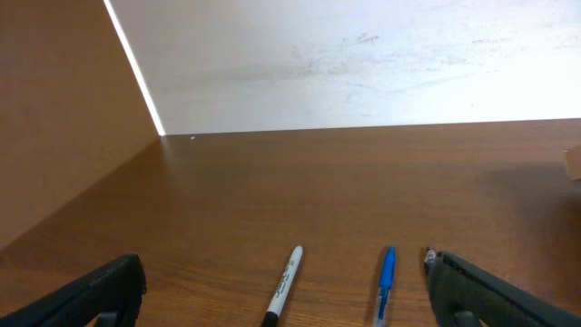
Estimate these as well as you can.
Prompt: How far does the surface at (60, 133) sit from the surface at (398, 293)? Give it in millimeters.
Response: 583 millimeters

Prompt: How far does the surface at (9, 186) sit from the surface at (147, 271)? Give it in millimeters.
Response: 285 millimeters

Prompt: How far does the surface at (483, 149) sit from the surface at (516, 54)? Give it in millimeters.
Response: 175 millimeters

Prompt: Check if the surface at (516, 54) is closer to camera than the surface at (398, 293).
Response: Nope

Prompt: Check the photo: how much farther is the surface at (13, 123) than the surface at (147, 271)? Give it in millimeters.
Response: 101 millimeters

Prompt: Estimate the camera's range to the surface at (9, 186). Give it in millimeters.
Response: 437 millimeters

